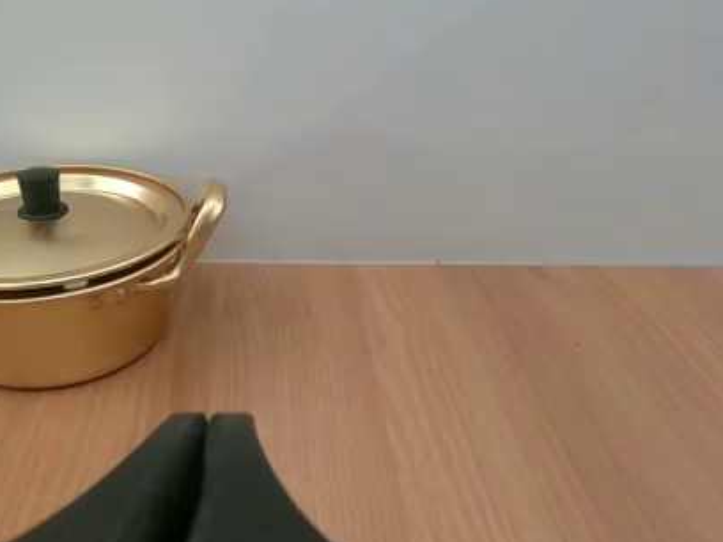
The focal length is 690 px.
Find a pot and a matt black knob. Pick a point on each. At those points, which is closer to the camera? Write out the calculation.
Pot: pixel (43, 282), depth ~ 31.9 cm
Matt black knob: pixel (38, 181), depth ~ 39.3 cm
Depths: 31.9 < 39.3
Answer: pot
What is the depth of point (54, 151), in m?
0.467
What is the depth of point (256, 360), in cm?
39.9
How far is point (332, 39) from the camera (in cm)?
43.3
